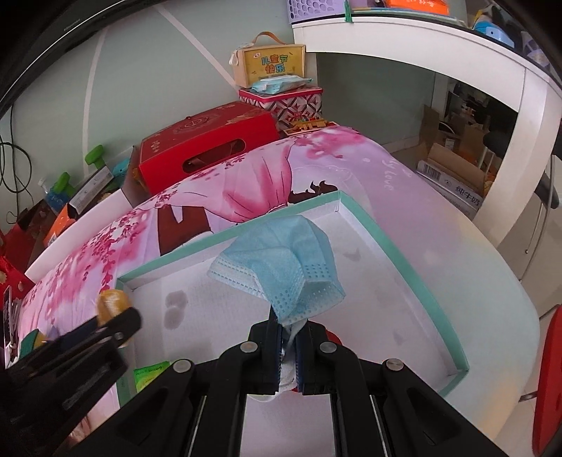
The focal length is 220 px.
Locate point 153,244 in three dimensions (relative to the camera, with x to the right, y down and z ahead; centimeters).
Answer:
(-18.6, -0.5, 26.7)

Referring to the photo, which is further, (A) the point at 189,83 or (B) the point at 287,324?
(A) the point at 189,83

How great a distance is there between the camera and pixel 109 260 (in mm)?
259

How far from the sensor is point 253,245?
0.369 ft

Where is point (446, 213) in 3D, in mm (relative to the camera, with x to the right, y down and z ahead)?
(230, -49, 242)

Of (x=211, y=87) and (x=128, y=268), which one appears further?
(x=211, y=87)

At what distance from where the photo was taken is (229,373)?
6.2 cm

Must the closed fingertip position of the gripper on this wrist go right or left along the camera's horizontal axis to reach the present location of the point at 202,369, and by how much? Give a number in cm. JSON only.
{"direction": "left", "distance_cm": 3.2}

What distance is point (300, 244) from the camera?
0.104 metres

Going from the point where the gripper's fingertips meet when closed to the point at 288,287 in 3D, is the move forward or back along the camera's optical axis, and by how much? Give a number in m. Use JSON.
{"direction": "back", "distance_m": 0.039}

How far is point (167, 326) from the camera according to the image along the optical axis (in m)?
0.190

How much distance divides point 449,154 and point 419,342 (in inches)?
22.41

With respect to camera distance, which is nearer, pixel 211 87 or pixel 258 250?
pixel 258 250

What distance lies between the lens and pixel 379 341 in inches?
6.31

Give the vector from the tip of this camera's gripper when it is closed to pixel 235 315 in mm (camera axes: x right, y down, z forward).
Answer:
(-47, 26, 63)

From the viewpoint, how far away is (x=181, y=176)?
1.362 feet

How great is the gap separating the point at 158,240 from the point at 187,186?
11.8cm

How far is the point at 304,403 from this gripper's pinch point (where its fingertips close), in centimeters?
8.8

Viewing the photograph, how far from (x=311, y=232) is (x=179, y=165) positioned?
0.416 metres

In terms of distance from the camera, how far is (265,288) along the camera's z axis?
0.312 ft

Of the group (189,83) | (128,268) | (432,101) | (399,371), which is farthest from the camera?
(432,101)

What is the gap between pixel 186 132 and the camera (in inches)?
16.98

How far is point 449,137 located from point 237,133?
138.5 cm

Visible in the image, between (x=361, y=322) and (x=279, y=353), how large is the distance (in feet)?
0.397

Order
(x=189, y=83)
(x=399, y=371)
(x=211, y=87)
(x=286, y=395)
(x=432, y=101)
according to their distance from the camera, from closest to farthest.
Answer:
(x=399, y=371) < (x=286, y=395) < (x=189, y=83) < (x=211, y=87) < (x=432, y=101)

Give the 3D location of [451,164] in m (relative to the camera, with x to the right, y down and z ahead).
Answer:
(0.470, -0.237, 0.442)
